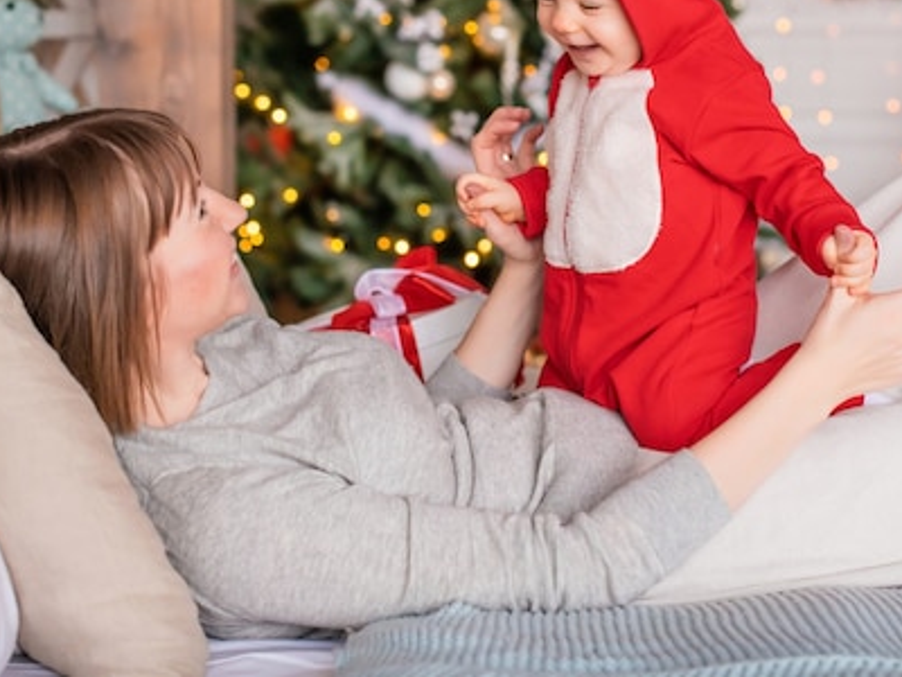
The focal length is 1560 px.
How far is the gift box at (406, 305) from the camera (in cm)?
210.2
